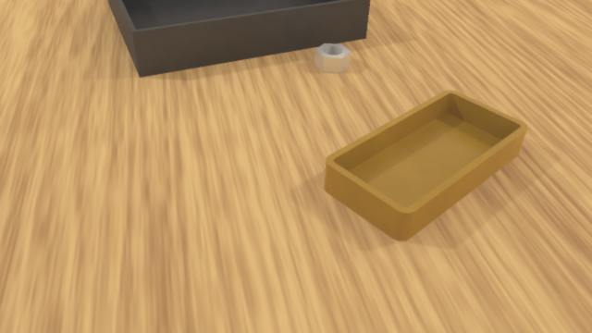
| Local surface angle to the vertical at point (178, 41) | 0° |
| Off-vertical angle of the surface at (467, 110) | 0° |
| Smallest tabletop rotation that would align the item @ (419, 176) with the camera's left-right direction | 43° |
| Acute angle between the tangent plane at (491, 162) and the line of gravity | 1° |
